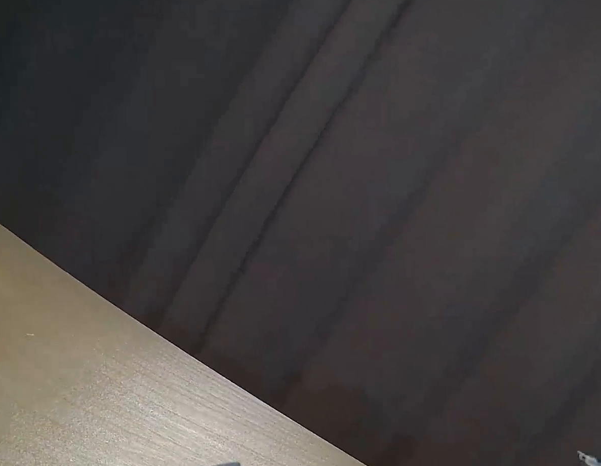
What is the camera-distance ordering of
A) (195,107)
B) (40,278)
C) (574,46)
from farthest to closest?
(195,107) → (574,46) → (40,278)

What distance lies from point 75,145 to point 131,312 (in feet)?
1.047

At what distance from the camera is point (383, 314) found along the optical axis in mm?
886

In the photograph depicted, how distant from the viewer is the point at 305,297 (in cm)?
91.6

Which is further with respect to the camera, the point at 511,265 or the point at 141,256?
the point at 141,256

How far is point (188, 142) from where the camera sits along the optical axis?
3.029 feet

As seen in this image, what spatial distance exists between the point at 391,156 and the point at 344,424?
51.4cm

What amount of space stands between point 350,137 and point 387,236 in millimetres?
175

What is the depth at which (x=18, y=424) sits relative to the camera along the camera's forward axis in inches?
10.18

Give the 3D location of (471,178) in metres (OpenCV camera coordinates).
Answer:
(0.282, -0.103, 0.827)

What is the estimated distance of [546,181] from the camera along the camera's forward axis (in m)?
0.797

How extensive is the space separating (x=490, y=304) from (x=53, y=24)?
0.930 m

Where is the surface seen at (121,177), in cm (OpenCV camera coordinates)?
(-32.0, -10.2, 95.8)

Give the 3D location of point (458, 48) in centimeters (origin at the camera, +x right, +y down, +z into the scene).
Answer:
(24.8, -30.9, 81.2)

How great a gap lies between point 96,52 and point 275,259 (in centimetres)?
47.5

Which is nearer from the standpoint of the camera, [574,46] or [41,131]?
[574,46]

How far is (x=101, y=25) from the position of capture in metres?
0.929

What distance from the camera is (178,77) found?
91.2 centimetres

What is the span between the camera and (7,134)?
3.268 feet

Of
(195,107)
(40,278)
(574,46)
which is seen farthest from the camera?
(195,107)

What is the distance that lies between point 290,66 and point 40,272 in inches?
23.25

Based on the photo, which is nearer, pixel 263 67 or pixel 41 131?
pixel 263 67

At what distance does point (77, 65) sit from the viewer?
948 millimetres
